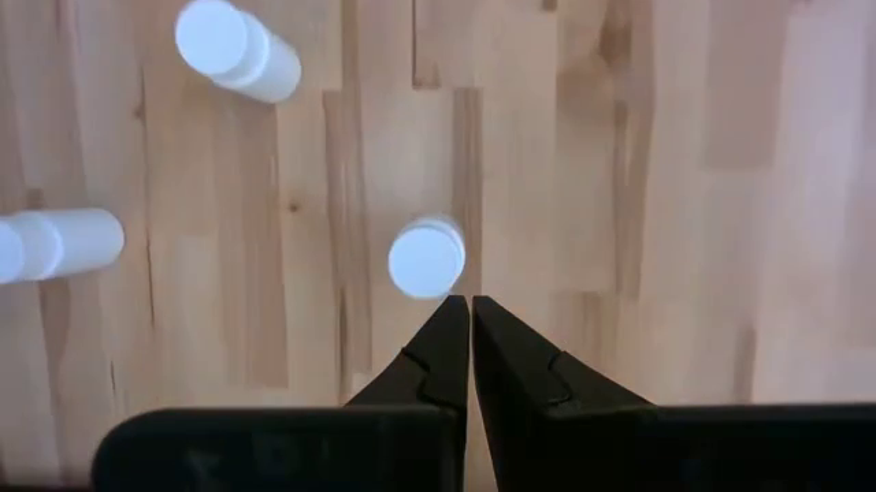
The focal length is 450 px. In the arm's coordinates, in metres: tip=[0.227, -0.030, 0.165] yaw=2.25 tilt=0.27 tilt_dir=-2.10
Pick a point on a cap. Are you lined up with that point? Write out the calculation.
Cap: pixel (427, 252)
Going straight down, the gripper lands at: (478, 244)
Gap right in the picture ≈ -0.024 m
Gap up in the picture ≈ 0.004 m
Picture right, in the arm's axes = (cos(yaw), sin(yaw)) = (cos(2.25), sin(2.25)) = (-0.628, 0.778)
Picture up, in the arm's axes = (-sin(yaw), cos(yaw)) = (-0.778, -0.628)
Move = gap right · picture right + gap up · picture up = -0.024 · (-0.628, 0.778) + 0.004 · (-0.778, -0.628) = (0.012, -0.021) m
Target = tip + move = (0.227, -0.030) + (0.012, -0.021) = (0.239, -0.051) m
Length of the move = √(0.012² + (-0.021)²) = 0.024 m
Lined up (within 0.02 m)? 0.024 ≥ 0.02, so no
